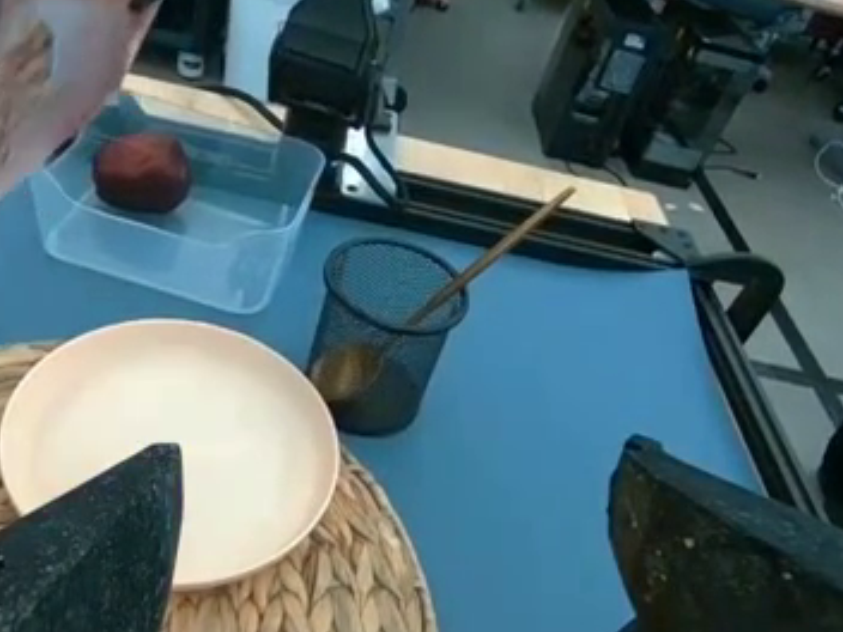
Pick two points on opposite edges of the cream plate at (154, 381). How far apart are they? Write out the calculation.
Physical size ≈ 18.1 cm
Edges: (28, 373), (319, 514)
Size in the image = √((319 - 28)² + (514 - 373)²) = 323 px
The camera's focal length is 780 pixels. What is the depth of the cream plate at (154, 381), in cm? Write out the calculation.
Depth = focal length × physical size / size in the image = 780 × 18.1 / 323 = 43.7 cm
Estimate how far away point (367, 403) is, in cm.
48.3
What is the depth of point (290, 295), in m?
0.59
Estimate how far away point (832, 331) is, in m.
2.27
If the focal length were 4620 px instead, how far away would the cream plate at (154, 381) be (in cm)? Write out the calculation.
Depth = focal length × physical size / size in the image = 4620 × 18.1 / 323 = 258.9 cm
